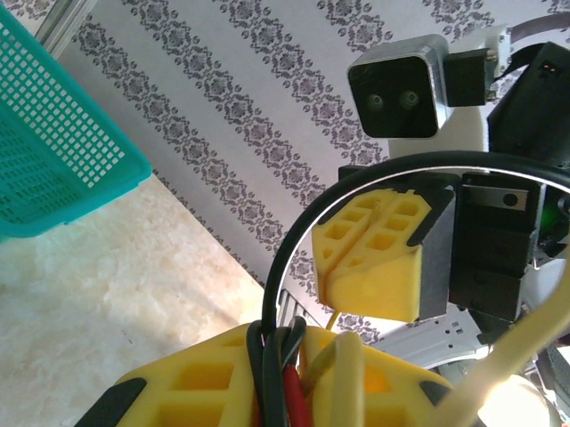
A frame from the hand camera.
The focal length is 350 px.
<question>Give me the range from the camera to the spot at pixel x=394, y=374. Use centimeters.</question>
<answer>Roughly 6.7 cm.</answer>
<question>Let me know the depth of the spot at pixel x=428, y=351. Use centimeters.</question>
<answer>Roughly 46.9 cm.</answer>
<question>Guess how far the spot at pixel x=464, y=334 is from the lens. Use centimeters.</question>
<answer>Roughly 45.5 cm.</answer>
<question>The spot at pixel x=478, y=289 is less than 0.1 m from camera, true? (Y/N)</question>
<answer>N.</answer>
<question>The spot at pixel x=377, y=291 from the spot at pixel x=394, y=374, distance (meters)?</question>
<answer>Roughly 0.072 m.</answer>
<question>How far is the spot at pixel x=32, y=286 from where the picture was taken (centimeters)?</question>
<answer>Roughly 39.4 cm.</answer>
